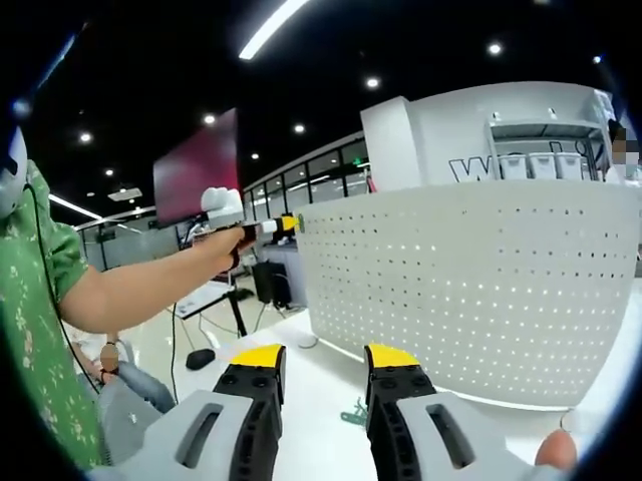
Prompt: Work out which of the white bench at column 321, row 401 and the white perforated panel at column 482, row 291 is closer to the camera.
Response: That would be the white perforated panel.

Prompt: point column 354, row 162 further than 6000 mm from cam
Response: No.

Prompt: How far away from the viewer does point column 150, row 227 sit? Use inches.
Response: I'd estimate 160.9 in.

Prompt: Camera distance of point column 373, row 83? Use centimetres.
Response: It's about 186.7 cm away.

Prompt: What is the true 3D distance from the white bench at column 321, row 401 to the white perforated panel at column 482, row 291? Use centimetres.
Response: Around 34.5 cm.

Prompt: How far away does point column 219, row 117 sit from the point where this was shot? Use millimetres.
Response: Somewhere near 588 mm.

